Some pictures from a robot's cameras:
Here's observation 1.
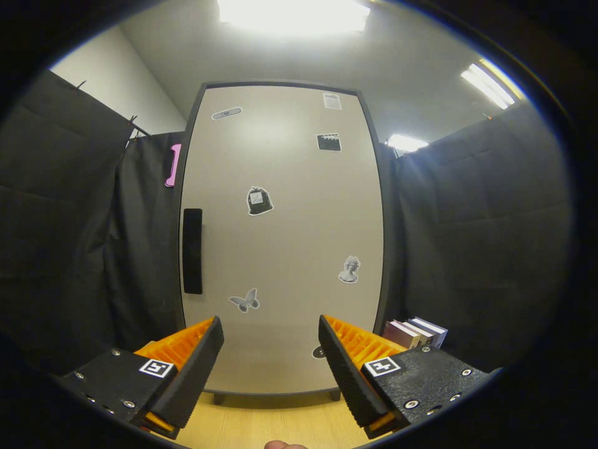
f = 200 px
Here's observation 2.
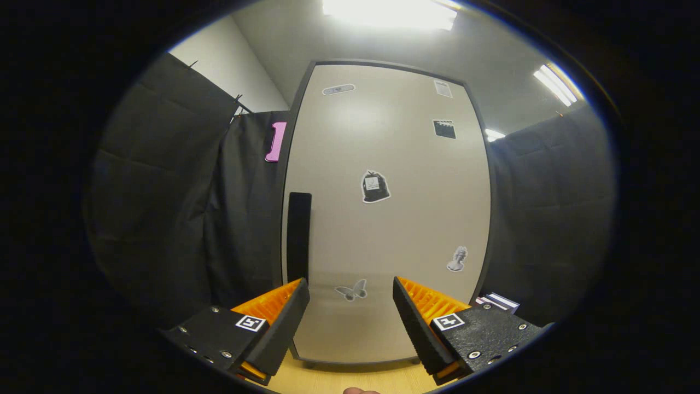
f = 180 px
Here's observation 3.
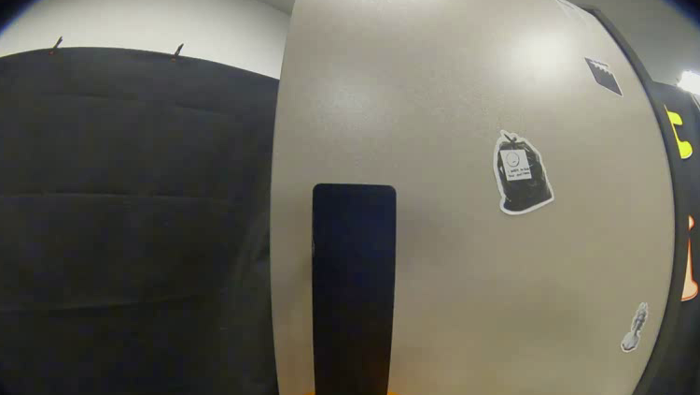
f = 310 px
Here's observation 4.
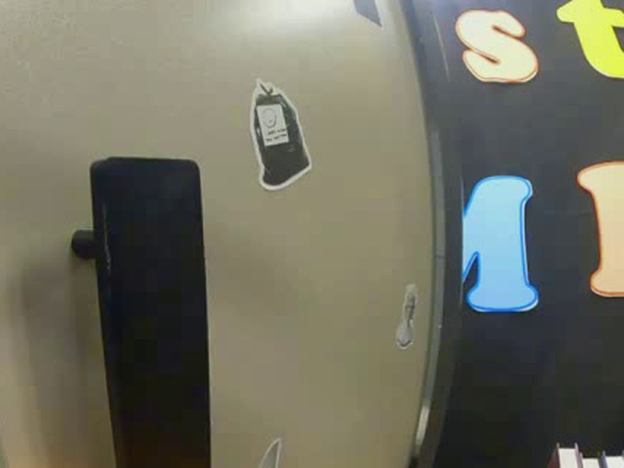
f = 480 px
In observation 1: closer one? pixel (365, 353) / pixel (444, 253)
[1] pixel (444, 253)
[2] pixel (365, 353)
2
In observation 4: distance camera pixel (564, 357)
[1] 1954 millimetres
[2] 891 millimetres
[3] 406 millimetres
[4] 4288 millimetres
2
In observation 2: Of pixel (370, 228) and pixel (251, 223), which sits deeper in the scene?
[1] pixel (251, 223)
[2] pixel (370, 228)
1
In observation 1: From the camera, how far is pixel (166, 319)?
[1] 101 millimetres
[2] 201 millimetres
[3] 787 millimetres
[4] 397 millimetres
3
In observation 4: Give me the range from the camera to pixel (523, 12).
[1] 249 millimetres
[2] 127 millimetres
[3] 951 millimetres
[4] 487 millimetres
3
